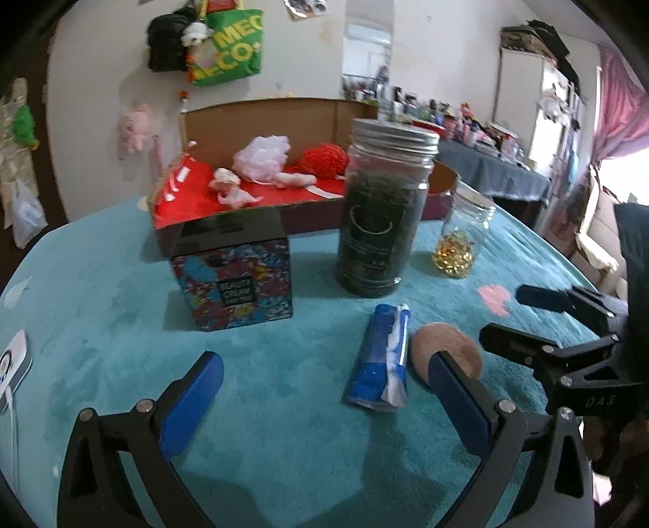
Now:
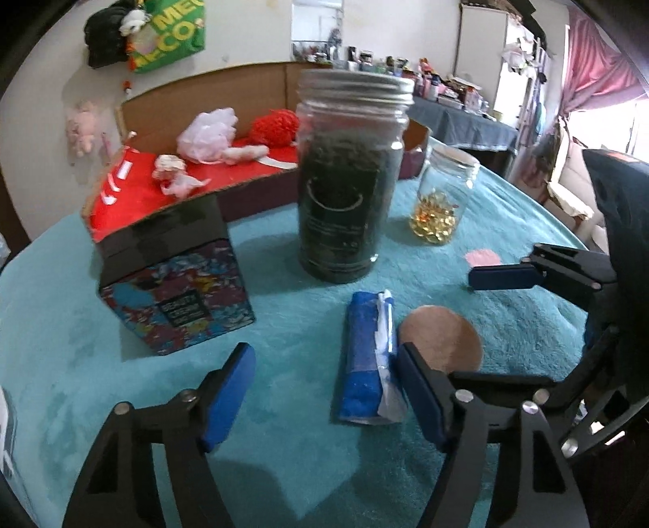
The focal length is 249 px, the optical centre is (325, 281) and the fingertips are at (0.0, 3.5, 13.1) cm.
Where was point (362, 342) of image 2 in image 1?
[377, 341]
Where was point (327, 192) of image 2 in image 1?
[365, 218]
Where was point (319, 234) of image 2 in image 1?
[354, 252]
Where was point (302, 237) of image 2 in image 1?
[340, 255]
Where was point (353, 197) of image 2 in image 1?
[385, 224]
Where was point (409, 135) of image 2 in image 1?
[437, 179]
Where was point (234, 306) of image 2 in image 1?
[278, 298]
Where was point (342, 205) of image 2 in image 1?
[376, 229]
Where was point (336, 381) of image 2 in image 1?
[352, 371]
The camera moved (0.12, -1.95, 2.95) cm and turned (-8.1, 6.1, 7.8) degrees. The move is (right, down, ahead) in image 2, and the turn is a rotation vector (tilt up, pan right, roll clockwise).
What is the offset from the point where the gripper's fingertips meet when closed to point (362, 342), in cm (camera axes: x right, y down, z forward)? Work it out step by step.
In image 1: (377, 341)
Lens distortion: small
Without the rotation = (377, 341) rotated by (8.1, -6.1, -7.8) degrees = (354, 299)
Parallax in y = 299 - 342 = -43 px
Pixels from centre = 299 - 281 = 18 px
Depth = (focal length * move down - pixels from centre * move ahead) / parallax = (249 * (-1.95) - 18 * 2.95) / (-43) = (-485.55 - 53.1) / (-43) = -538.65 / (-43) = 12.5 cm
Right of the camera = (x - centre x) * depth / focal length = (362 - 325) * 12.5 / 249 = 1.9 cm
Down from the camera = (y - centre y) * depth / focal length = (342 - 281) * 12.5 / 249 = 3.1 cm
From the fingertips = (right, down, depth) - fingertips = (1.9, 3.1, 12.5) - (0.0, 3.5, 13.1) = (1.9, -0.4, -0.6) cm
Would the fingertips close on that exact spot? yes
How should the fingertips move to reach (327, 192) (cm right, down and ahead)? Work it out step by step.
In image 1: (365, 218)
Lens distortion: small
Without the rotation = (365, 218) rotated by (8.1, -6.1, -7.8) degrees = (328, 176)
Parallax in y = 176 - 192 = -16 px
Pixels from centre = 176 - 281 = -105 px
Depth = (focal length * move down - pixels from centre * move ahead) / parallax = (249 * (-1.95) - (-105) * 2.95) / (-16) = (-485.55 - (-309.75)) / (-16) = -175.8 / (-16) = 11.0 cm
Right of the camera: about 0.1 cm
Down from the camera: about -4.1 cm
From the fingertips = (right, down, depth) - fingertips = (0.1, -4.1, 11.0) - (0.0, 3.5, 13.1) = (0.1, -7.6, -2.1) cm
Would the fingertips close on that exact spot? no
